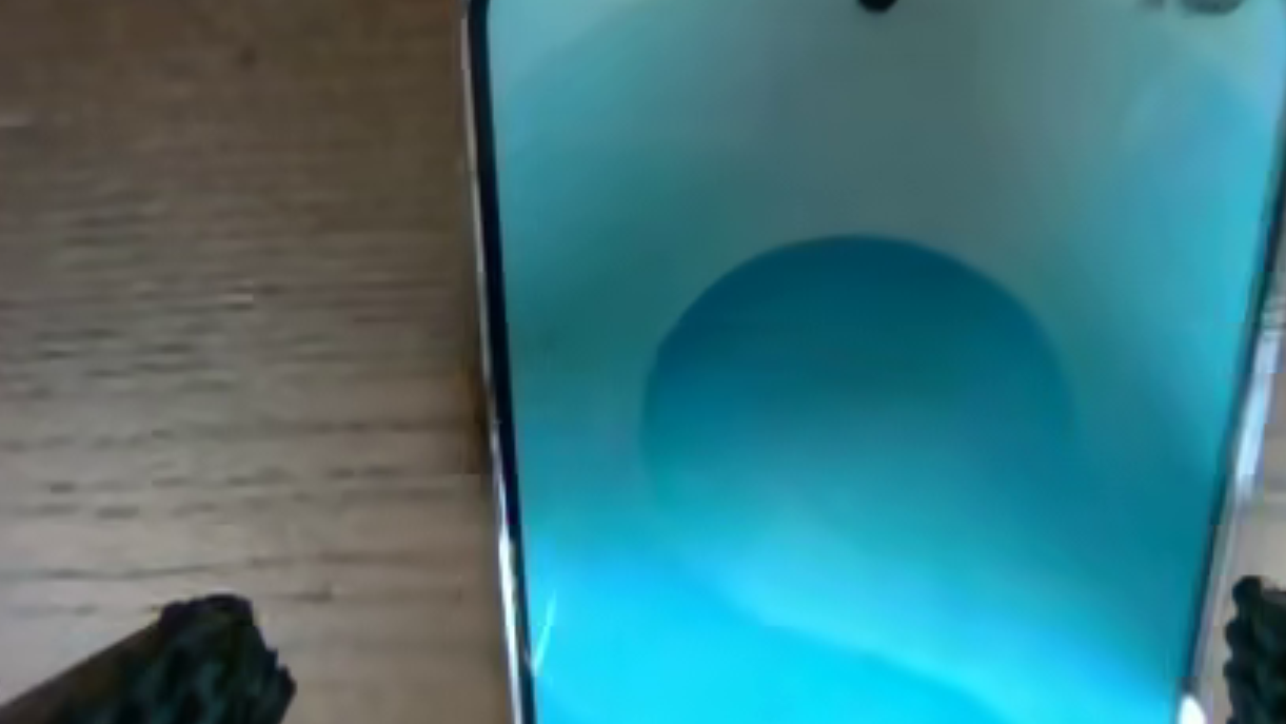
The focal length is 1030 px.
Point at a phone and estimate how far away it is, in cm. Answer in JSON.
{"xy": [879, 147], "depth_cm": 8.8}
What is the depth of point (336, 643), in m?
0.12
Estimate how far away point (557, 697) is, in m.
0.11
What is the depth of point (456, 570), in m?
0.12
